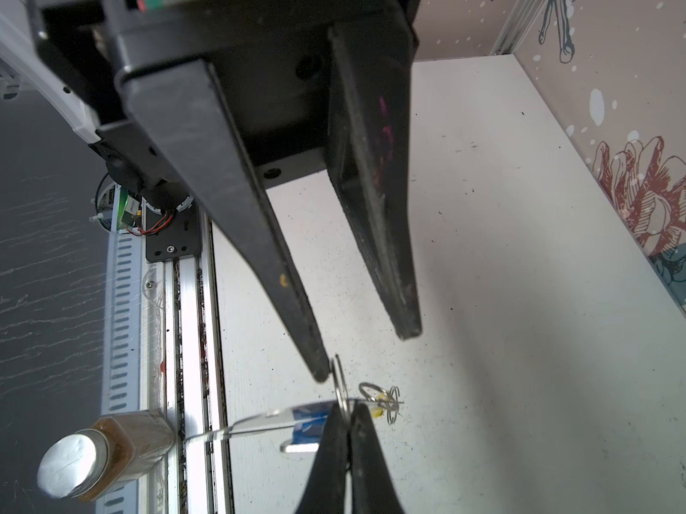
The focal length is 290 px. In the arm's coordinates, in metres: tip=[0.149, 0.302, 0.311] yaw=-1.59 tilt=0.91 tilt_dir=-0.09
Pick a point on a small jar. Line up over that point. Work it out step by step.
Small jar: pixel (108, 454)
Spot straight below the gripper: (324, 403)
Offset right in the image ≈ -0.180 m
Offset up in the image ≈ -0.032 m
Image right, in the arm's axes = (cos(yaw), sin(yaw)) = (cos(-1.59), sin(-1.59)) = (-0.019, -1.000)
Image up, in the arm's axes = (-sin(yaw), cos(yaw)) = (1.000, -0.019)
Move = offset right × image right + offset up × image up = -0.180 × (-0.019, -1.000) + (-0.032) × (1.000, -0.019) = (-0.029, 0.181) m
Goal = tip + move = (0.149, 0.302) + (-0.029, 0.181) = (0.120, 0.483) m
Length of the move = √((-0.029)² + 0.181²) = 0.183 m
Lined up before the move (within 0.02 m)? 0.183 ≥ 0.02, so no
